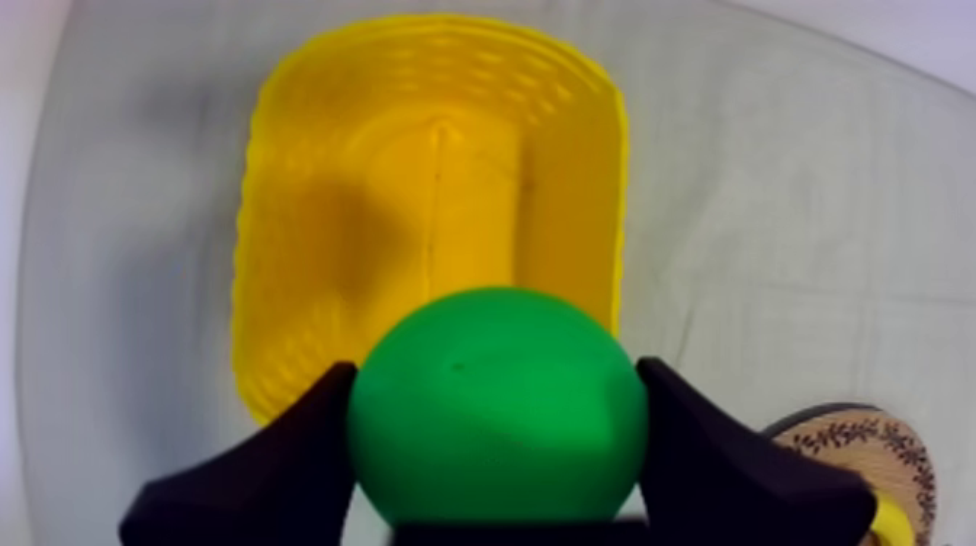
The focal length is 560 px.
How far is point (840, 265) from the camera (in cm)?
39.3
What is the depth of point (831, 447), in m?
0.39
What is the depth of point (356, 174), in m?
0.36
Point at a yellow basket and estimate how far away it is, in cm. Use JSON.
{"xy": [439, 144], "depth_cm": 36.2}
